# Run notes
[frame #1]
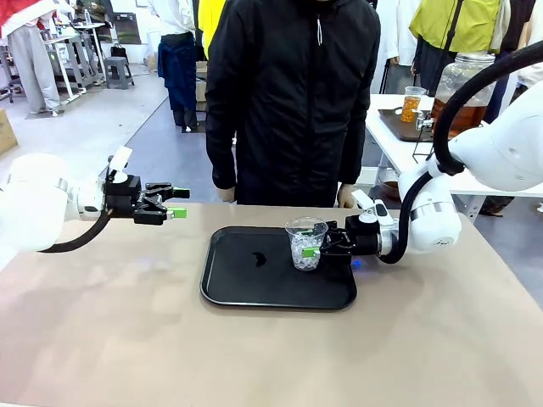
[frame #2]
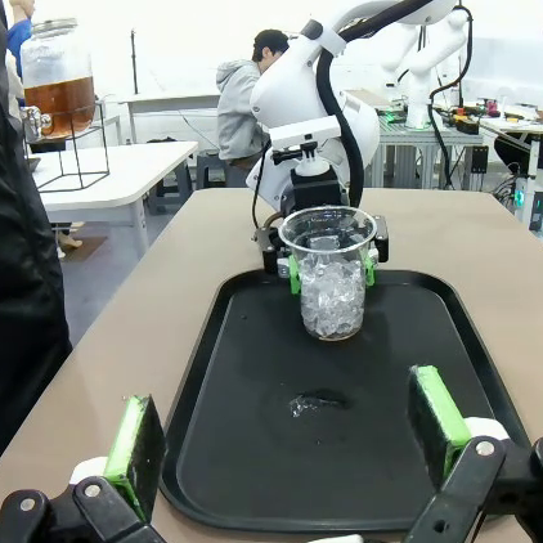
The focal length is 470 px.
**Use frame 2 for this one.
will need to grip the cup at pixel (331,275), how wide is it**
8.4cm

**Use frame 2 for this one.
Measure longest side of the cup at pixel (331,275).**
13.0cm

